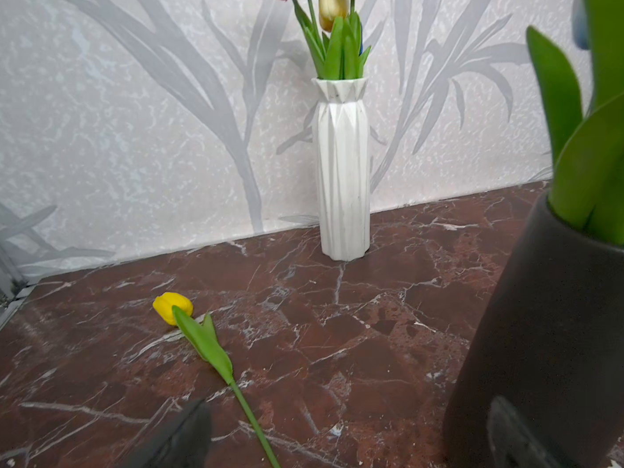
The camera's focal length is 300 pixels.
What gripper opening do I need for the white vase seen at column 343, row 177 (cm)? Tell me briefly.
Looks like 7.4 cm.
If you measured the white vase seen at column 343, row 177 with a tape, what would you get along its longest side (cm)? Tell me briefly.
Somewhere around 23.6 cm.
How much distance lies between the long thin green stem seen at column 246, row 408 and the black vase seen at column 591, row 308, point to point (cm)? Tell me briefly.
Around 28.5 cm.
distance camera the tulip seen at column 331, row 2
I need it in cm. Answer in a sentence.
It's about 32.8 cm away.
